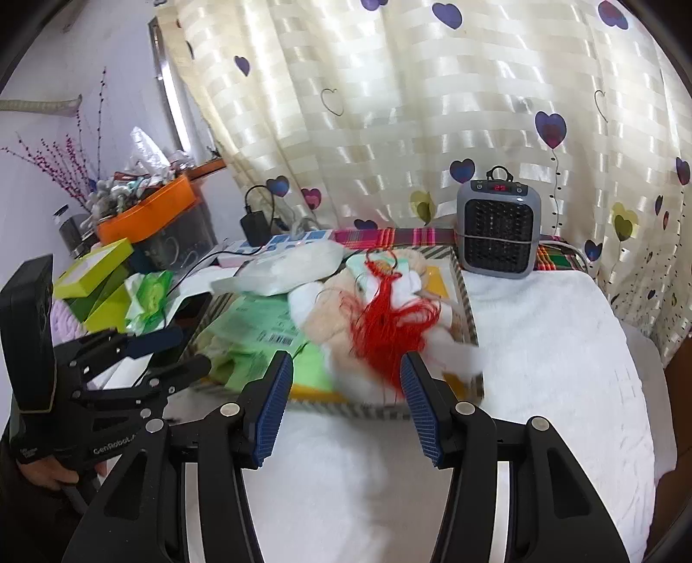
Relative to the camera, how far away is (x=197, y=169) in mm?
559

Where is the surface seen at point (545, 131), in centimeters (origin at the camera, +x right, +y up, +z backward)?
(33.0, 26.0, -28.1)

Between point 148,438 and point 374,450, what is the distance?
186mm

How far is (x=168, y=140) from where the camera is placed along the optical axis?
0.504m

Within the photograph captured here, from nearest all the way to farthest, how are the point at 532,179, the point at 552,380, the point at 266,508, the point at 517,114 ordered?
the point at 266,508, the point at 552,380, the point at 517,114, the point at 532,179

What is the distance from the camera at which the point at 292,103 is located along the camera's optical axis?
402 millimetres

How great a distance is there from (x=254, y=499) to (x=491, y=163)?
1.747 ft

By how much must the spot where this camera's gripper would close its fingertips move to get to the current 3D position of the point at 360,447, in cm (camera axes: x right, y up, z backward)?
(1.3, -9.7, -6.9)

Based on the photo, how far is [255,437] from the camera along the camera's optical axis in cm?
6.7

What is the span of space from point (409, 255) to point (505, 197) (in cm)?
14.5

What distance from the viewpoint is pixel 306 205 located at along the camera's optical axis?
526 mm

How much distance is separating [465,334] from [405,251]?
0.123 meters

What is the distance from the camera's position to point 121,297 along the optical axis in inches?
15.75

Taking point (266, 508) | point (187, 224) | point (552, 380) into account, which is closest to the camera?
point (266, 508)

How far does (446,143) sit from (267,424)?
0.431m

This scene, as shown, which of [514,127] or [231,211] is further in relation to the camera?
[231,211]

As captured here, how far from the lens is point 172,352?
325mm

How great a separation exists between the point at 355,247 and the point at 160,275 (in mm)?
396

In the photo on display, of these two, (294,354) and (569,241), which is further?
(569,241)

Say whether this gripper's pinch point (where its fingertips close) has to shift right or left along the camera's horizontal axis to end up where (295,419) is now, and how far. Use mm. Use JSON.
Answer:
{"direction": "left", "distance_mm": 48}

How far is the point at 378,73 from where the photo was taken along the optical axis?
0.332 m

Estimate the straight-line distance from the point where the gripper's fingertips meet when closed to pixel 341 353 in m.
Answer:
0.074

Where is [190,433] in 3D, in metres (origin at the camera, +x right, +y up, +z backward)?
(-0.050, -0.046, -0.066)

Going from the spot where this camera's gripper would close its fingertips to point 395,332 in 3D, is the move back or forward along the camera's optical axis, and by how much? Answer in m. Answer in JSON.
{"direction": "forward", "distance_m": 0.075}

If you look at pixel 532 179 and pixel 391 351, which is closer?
pixel 391 351

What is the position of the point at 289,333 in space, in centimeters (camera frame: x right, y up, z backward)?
(-5.8, -4.6, -28.0)

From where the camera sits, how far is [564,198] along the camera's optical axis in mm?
337
